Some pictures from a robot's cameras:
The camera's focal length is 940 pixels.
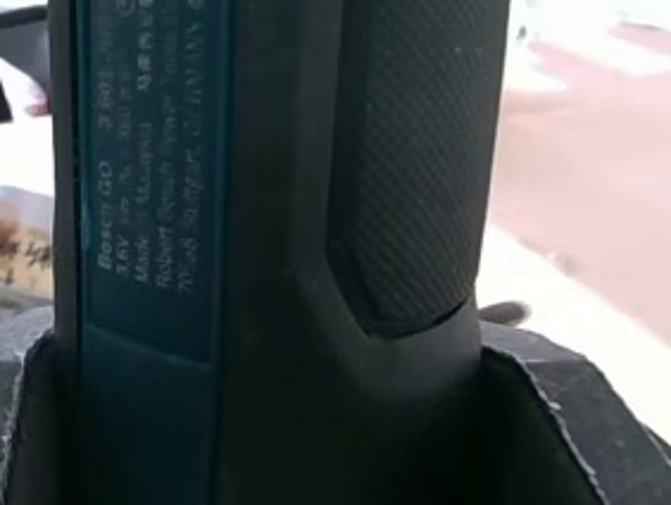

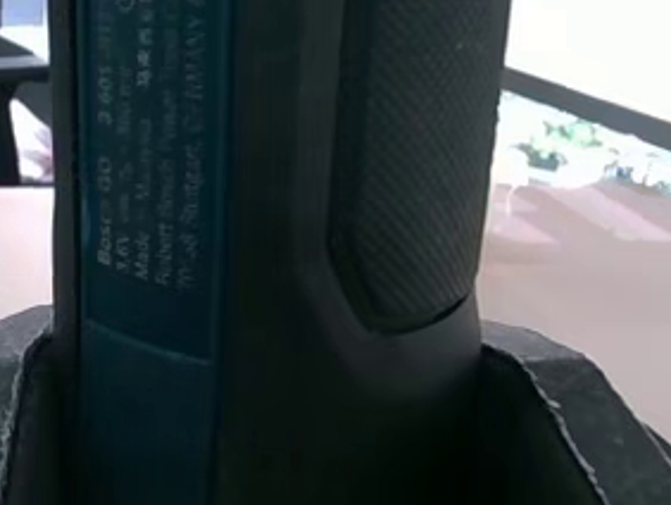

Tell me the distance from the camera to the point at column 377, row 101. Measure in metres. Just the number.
0.065
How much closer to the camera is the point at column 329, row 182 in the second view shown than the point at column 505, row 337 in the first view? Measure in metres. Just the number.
0.023
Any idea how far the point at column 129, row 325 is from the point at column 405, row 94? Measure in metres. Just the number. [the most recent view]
0.026
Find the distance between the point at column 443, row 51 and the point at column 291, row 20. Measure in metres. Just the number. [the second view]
0.012
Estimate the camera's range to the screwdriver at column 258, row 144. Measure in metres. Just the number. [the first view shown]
0.064
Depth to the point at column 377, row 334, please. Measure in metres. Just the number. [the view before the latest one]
0.071
